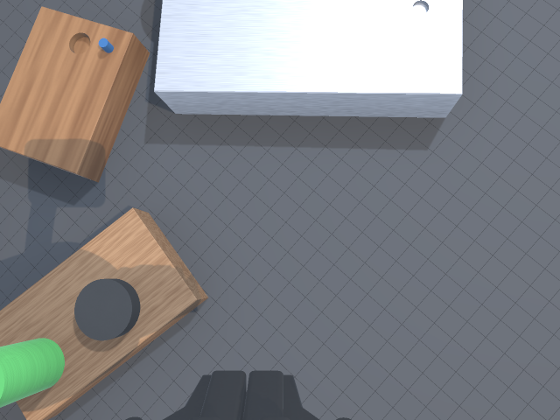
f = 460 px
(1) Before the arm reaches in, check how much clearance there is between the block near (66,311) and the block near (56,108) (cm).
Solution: approx. 4.0 cm
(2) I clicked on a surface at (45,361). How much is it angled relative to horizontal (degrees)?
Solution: approx. 90 degrees
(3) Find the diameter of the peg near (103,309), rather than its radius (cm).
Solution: approx. 3.6 cm
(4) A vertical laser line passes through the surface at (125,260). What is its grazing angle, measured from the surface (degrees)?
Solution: approx. 90 degrees
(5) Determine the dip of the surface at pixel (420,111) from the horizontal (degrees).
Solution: approx. 90 degrees
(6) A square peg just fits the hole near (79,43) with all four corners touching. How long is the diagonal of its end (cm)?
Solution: approx. 1.5 cm
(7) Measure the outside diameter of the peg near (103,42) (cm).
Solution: approx. 0.6 cm
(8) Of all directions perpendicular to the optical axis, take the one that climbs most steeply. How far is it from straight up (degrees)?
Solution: approx. 80 degrees
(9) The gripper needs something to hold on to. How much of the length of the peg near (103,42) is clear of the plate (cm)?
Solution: approx. 0.8 cm
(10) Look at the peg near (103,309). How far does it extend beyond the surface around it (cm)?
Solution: approx. 1.2 cm
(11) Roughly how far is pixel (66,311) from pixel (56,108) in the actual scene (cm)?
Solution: approx. 13.1 cm
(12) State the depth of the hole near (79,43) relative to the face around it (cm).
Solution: approx. 0.6 cm
